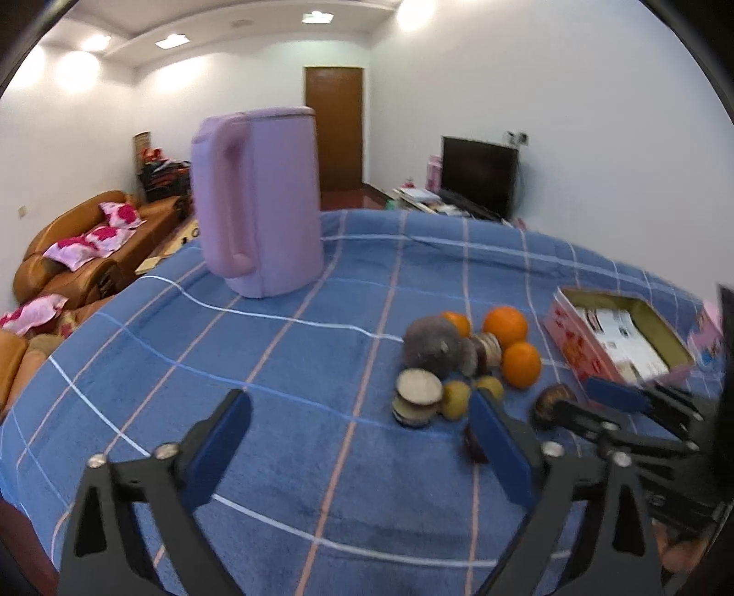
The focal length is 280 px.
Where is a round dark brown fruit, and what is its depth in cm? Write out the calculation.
Location: (431, 342)
Opposite edges: (404, 335), (462, 355)
Span in the image = sqrt((462 - 404)^2 + (355 - 335)^2) = 61 px
Actual span: about 4.8 cm
Distance = focal length * actual span / span in the image = 280 * 4.8 / 61 = 22.0 cm
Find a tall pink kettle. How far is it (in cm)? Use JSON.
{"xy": [253, 162], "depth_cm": 23.3}
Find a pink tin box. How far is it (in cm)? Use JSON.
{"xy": [572, 332], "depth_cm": 22.9}
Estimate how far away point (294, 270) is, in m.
0.32
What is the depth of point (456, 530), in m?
0.12
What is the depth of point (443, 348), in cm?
20.0
